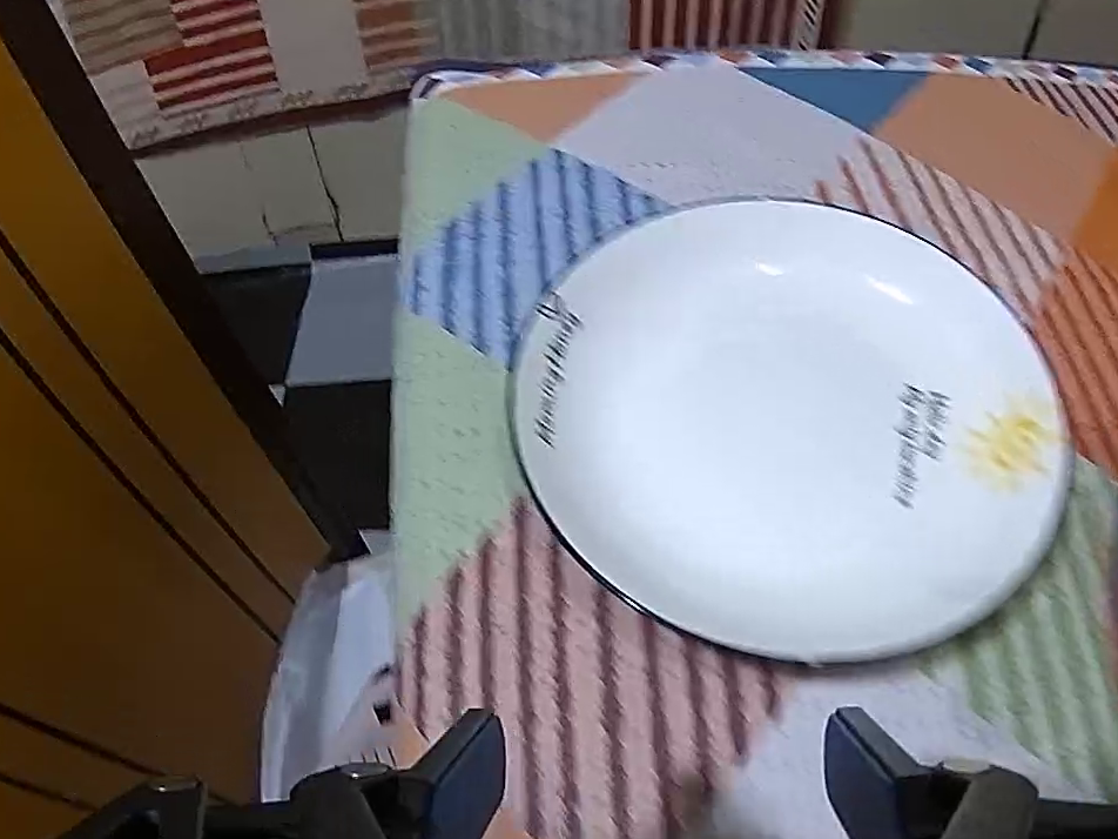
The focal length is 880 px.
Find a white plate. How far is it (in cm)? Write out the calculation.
Location: (785, 424)
Edge pixels: (520, 343), (1059, 515)
Size in pixels = √((1059 − 520)² + (515 − 343)²) = 566 px
Physical size ≈ 19.9 cm
Distance = focal length × physical size / size in pixels = 880 × 19.9 / 566 = 30.9 cm
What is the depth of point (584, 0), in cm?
105.5
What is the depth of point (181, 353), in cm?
42.5
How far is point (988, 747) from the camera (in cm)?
27.1
